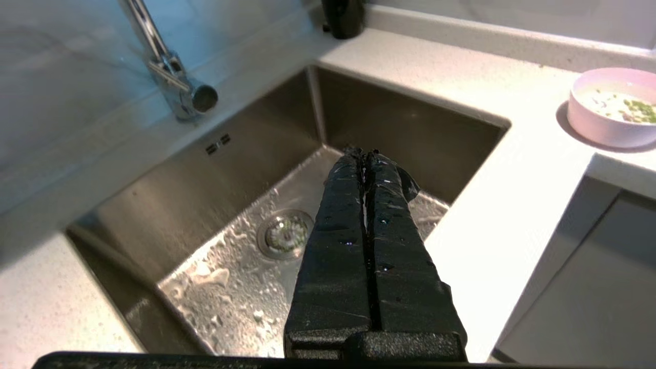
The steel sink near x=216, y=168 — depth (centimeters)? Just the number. 61.1
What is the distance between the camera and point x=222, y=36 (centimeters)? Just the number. 62.6
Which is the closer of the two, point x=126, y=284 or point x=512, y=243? point x=512, y=243
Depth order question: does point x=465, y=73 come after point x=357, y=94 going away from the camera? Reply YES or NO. NO
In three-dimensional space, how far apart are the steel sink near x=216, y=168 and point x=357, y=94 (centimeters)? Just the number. 30.6
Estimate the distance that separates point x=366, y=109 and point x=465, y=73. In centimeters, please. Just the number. 18.8
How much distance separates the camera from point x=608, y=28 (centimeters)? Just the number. 48.4
